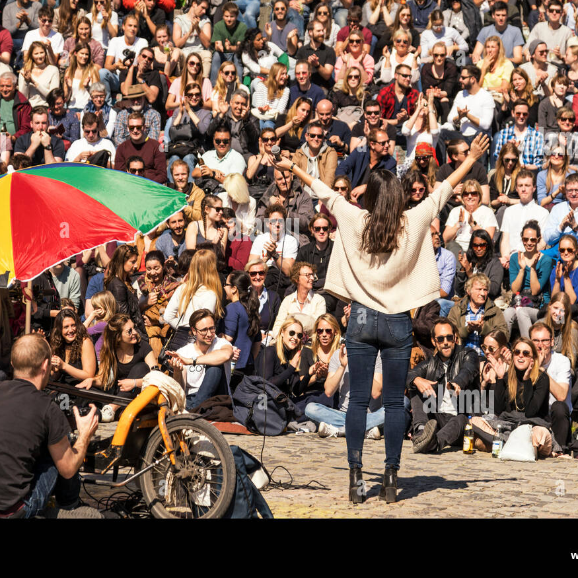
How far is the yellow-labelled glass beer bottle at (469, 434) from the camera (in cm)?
1060.9
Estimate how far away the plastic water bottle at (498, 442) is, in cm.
1044.5
